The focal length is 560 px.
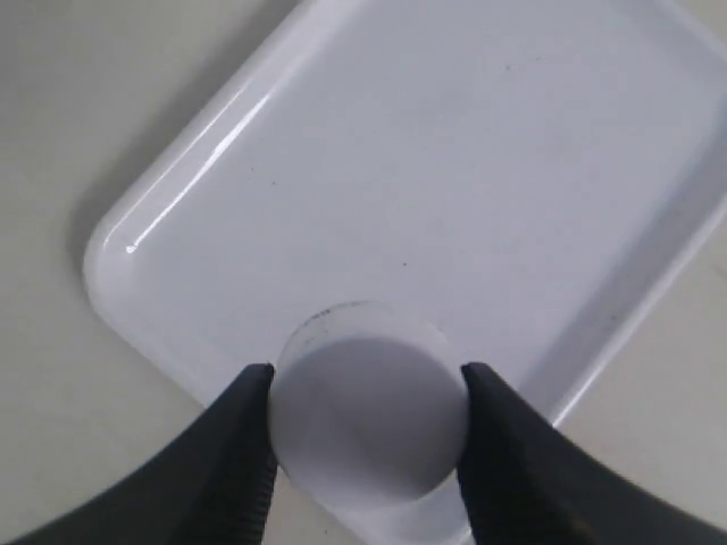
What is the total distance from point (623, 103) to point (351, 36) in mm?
122

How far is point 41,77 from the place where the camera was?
0.237 m

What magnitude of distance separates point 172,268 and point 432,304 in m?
0.110

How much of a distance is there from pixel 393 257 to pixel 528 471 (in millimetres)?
165

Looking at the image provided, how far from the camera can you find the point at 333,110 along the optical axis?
0.241m

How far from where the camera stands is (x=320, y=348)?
0.099m

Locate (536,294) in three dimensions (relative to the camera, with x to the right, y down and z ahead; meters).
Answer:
(0.075, 0.019, 0.241)

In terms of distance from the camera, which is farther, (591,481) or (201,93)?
(201,93)

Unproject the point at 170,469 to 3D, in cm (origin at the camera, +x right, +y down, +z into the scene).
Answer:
(-2.6, 3.0, 7.7)

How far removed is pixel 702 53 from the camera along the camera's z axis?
247 mm

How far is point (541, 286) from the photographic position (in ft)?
0.792

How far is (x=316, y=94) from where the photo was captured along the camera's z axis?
24.1cm

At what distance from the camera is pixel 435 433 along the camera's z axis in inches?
3.88

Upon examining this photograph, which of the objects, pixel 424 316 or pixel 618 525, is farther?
pixel 424 316

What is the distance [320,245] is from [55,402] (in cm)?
12.6

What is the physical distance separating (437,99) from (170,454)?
19.8 centimetres

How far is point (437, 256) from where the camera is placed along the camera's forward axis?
9.44 inches

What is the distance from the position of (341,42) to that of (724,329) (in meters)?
0.208

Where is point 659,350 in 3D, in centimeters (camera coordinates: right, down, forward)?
(12.8, 4.3, 24.4)

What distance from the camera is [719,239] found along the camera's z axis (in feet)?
0.814

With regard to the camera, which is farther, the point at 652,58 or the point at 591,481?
the point at 652,58
